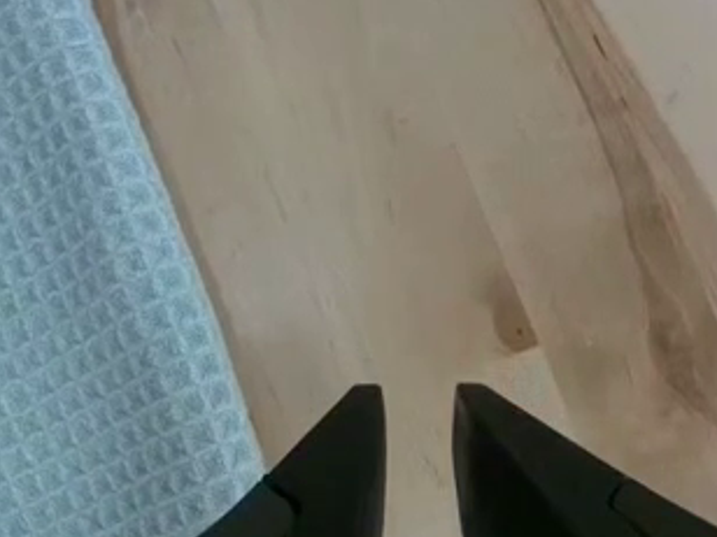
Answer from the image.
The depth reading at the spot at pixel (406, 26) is 20cm.
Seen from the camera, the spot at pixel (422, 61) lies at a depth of 20cm.
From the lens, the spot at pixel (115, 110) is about 20cm away.
